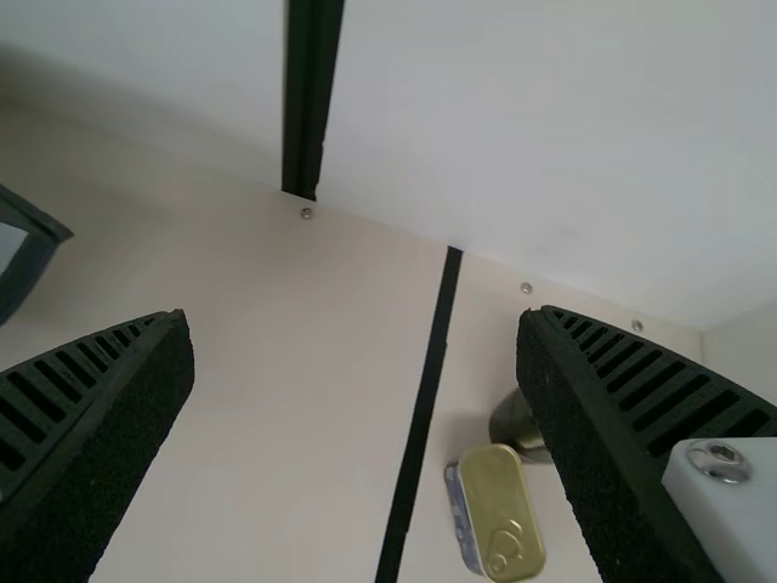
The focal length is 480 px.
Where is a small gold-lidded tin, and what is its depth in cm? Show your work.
Position in the image: (498, 533)
Opposite edges: (456, 525), (531, 505)
Size in the image = sqrt((531 - 456)**2 + (525 - 505)**2) = 78 px
True size ~ 6.4 cm
Depth = focal length * true size / size in the image = 480 * 6.4 / 78 = 39.4 cm
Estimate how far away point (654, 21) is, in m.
0.288
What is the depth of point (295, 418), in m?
0.421
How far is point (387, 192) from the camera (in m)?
0.486
